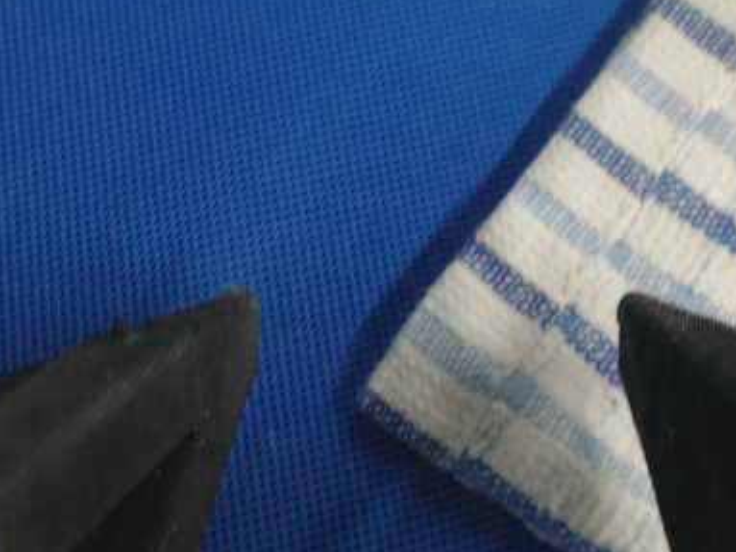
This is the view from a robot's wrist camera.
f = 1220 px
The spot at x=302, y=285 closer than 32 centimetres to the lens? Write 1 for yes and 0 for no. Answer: 1
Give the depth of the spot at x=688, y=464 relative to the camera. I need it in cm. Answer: It's 13.8 centimetres away.
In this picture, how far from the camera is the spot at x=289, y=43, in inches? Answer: The spot at x=289, y=43 sits about 7.7 inches away.
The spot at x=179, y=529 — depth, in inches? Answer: It's about 5.5 inches away.
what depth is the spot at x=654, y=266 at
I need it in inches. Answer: 7.1 inches, roughly.
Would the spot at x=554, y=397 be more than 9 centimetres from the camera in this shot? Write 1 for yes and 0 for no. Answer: 1
